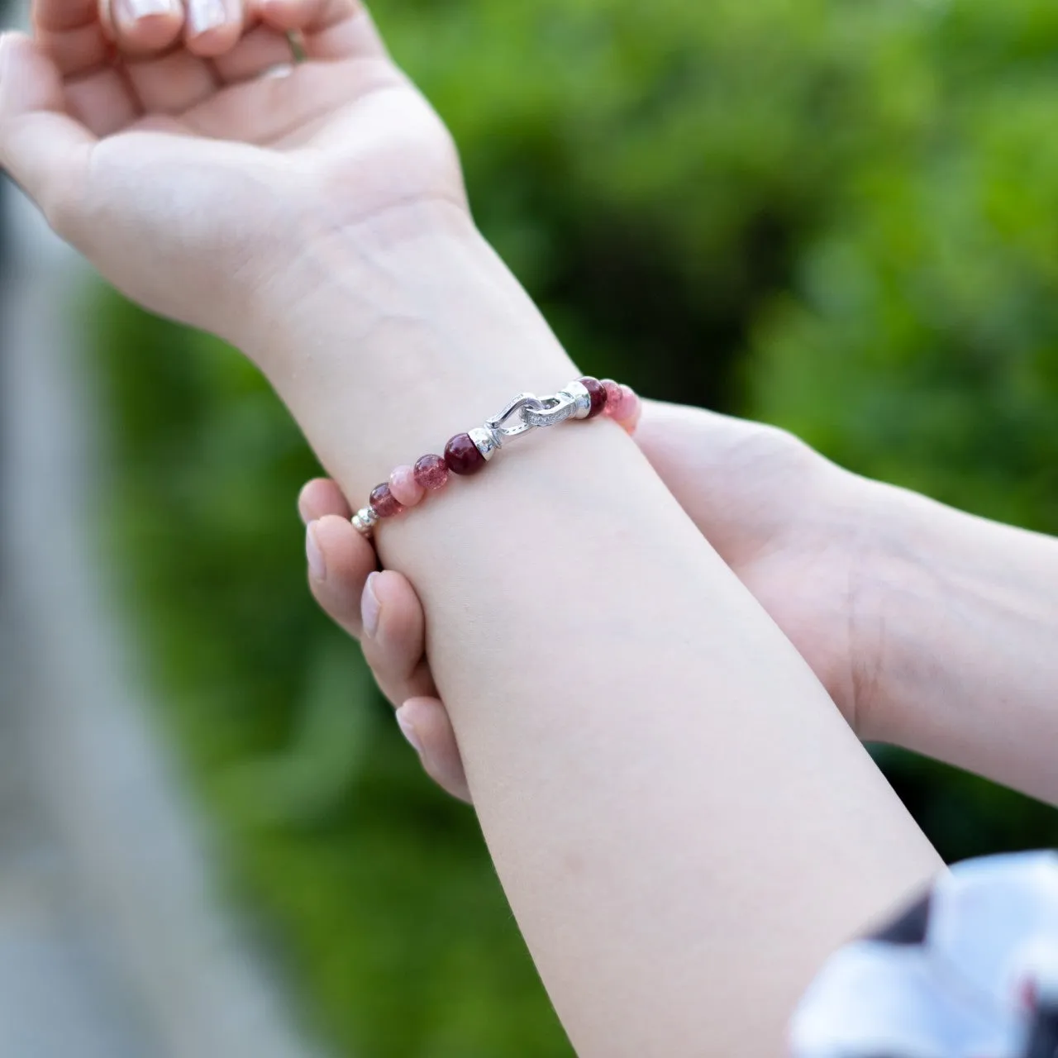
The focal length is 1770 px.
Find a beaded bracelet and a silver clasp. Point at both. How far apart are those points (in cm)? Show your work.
Beaded bracelet: pixel (492, 439), depth ≈ 34.0 cm
Silver clasp: pixel (531, 414), depth ≈ 34.4 cm
Difference across the image ≈ 0.9 cm
Depth difference = 34.4 - 34.0 = 0.4 cm
Distance = √(difference across the image² + depth difference²) = √(0.9² + 0.4²) = 1.0 cm
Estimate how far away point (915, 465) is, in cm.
45.0
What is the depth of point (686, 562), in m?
0.328
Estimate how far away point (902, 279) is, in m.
0.458
